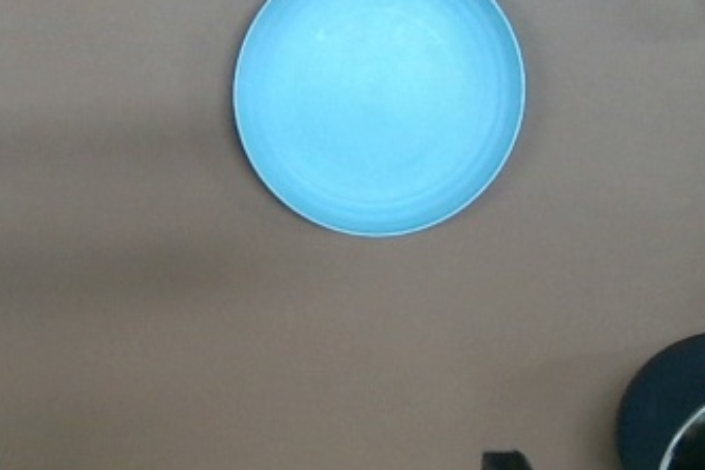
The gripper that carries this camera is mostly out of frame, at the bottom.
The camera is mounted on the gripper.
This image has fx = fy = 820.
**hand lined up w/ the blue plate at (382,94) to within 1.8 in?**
No

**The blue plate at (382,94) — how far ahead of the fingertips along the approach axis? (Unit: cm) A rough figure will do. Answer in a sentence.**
Measured along the approach axis, the fingertips are short of the blue plate at (382,94) by 42 cm.

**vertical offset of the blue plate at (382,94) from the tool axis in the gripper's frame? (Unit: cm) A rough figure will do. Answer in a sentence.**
For the arm to point straight at the blue plate at (382,94), its up/down shift in the gripper's own frame is 6 cm up.

